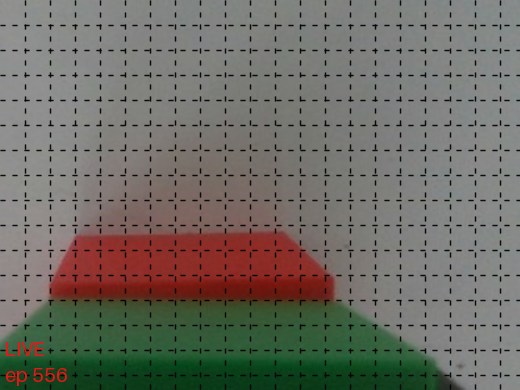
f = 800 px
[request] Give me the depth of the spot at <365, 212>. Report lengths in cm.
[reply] 18.7
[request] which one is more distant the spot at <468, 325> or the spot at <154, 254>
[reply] spot at <468, 325>
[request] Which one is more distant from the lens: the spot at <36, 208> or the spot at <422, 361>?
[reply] spot at <36, 208>
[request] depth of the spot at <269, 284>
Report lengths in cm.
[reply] 15.9
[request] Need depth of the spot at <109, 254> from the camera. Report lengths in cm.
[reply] 16.6
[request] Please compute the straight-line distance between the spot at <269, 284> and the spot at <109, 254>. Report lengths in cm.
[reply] 3.5
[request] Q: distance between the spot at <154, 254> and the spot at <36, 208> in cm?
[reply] 3.0
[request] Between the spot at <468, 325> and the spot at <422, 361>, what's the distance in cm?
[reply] 8.7
